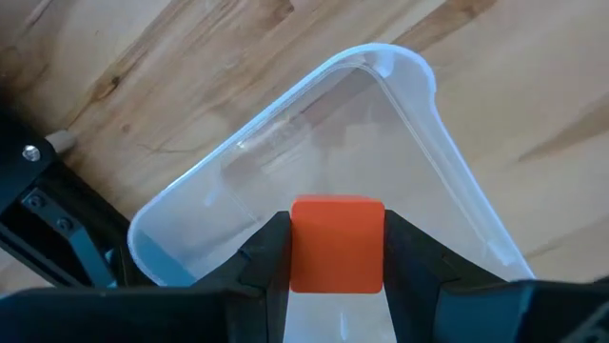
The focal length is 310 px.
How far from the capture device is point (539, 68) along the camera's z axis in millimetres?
168

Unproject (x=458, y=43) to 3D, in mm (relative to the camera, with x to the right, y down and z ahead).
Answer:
(82, -70, 164)

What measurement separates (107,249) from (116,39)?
134mm

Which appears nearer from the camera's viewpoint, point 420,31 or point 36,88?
point 420,31

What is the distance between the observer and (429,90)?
176 mm

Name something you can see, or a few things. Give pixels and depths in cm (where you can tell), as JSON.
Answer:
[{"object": "clear tray", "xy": [429, 124]}, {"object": "red-orange block", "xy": [335, 242], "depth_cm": 9.9}]

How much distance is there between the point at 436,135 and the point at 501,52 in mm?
55

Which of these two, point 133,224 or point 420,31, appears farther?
point 133,224

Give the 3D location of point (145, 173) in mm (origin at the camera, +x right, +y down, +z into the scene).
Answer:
(-109, 0, 208)

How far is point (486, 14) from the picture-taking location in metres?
0.16

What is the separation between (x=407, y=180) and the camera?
0.20 meters

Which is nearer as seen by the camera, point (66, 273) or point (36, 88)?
point (36, 88)

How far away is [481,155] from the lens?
190 mm

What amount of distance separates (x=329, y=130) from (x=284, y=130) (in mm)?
28

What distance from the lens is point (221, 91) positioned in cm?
18.2

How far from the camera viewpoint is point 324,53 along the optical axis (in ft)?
0.56

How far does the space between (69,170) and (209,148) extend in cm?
10.0

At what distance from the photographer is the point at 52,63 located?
0.588 ft
